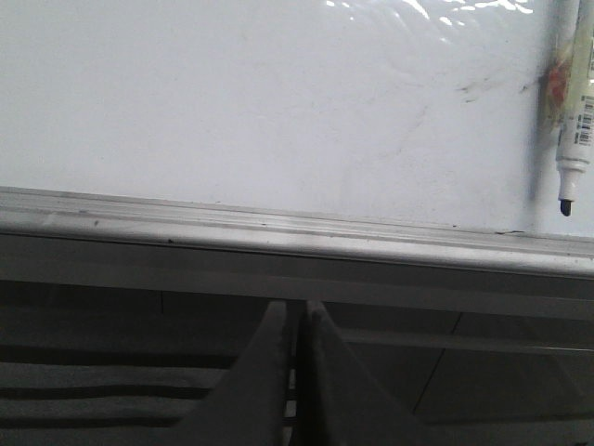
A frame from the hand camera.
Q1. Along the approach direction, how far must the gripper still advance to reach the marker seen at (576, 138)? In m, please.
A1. Roughly 0.118 meters

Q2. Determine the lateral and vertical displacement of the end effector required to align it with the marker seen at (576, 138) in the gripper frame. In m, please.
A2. Right 0.135 meters; up 0.024 meters

